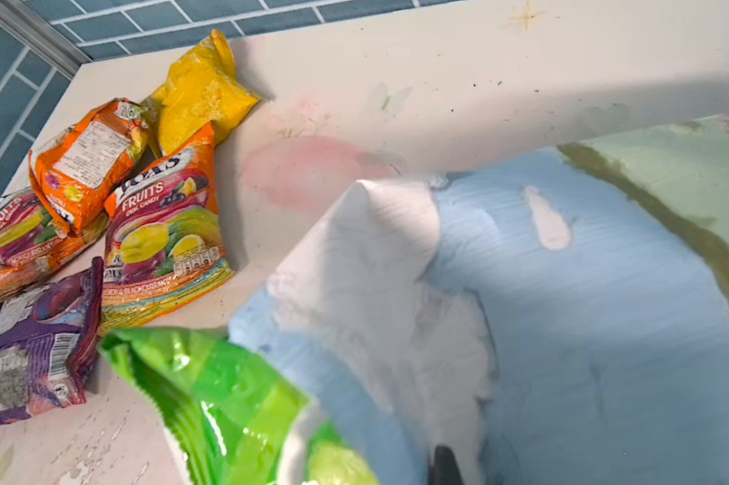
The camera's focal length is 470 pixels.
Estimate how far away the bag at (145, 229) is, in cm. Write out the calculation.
Physical size ≈ 10.2 cm
Edges: (106, 235), (217, 220)
Size in pixels = √((217 - 106)² + (235 - 220)²) = 112 px
Distance from the camera = focal length · physical size / size in pixels = 470 · 10.2 / 112 = 42.8 cm
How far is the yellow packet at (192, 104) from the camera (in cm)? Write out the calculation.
Physical size ≈ 10.8 cm
Edges: (155, 136), (235, 70)
Size in pixels = √((235 - 155)² + (136 - 70)²) = 104 px
Distance from the camera = focal length · physical size / size in pixels = 470 · 10.8 / 104 = 48.8 cm
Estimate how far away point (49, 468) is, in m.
0.383
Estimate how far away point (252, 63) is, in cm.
54.7
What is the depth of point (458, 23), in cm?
46.8
